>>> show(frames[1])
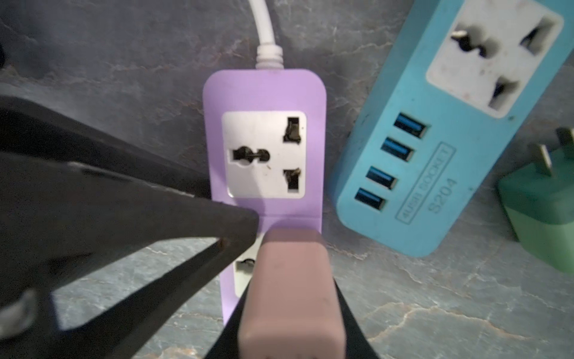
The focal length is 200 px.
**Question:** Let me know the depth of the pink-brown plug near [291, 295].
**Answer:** 5.7 cm.

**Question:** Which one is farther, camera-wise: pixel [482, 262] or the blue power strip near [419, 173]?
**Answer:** Pixel [482, 262].

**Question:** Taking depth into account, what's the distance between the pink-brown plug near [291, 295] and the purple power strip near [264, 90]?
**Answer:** 6.5 cm.

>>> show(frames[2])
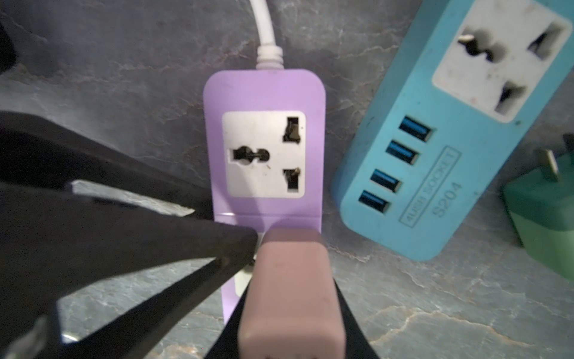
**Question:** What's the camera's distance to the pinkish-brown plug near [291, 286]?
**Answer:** 6.0 cm.

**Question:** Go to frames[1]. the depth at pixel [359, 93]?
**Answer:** 10.4 cm.

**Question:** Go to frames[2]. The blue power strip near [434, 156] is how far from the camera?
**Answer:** 7.9 cm.

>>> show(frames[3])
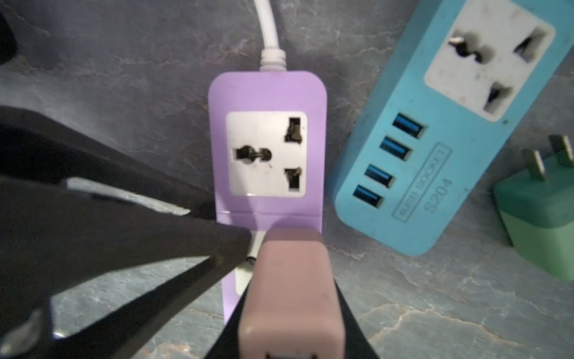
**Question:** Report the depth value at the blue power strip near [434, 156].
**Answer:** 8.2 cm.

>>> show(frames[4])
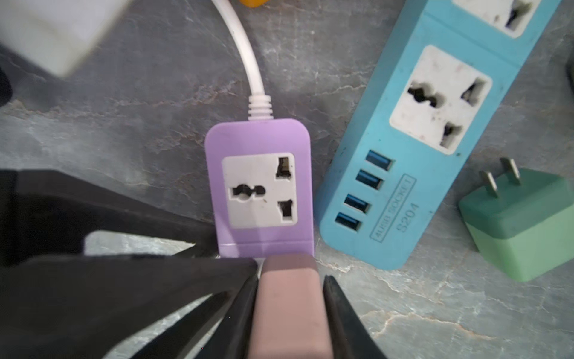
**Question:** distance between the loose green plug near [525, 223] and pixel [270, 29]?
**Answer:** 16.3 cm.

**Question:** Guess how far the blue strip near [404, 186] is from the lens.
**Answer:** 9.5 cm.

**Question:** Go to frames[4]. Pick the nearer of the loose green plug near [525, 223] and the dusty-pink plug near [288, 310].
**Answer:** The dusty-pink plug.

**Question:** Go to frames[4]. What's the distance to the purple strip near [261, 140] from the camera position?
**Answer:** 9.1 cm.

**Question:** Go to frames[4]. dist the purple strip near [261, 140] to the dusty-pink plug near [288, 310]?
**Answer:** 6.3 cm.

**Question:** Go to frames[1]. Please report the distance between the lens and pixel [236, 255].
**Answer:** 8.5 cm.

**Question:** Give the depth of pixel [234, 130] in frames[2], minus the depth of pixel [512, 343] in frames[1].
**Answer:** -5.2 cm.

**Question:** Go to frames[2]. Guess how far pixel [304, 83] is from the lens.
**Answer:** 7.7 cm.

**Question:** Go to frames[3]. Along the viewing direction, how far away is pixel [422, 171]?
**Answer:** 8.3 cm.

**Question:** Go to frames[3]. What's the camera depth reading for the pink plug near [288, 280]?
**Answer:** 6.1 cm.

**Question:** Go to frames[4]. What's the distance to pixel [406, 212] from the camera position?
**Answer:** 9.8 cm.

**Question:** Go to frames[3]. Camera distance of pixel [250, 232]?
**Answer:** 9.2 cm.

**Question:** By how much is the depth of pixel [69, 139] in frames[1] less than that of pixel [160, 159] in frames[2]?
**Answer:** 5.5 cm.

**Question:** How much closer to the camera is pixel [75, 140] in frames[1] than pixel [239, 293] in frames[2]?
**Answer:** 3.5 cm.

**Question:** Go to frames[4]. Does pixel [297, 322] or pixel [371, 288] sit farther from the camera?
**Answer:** Pixel [371, 288].

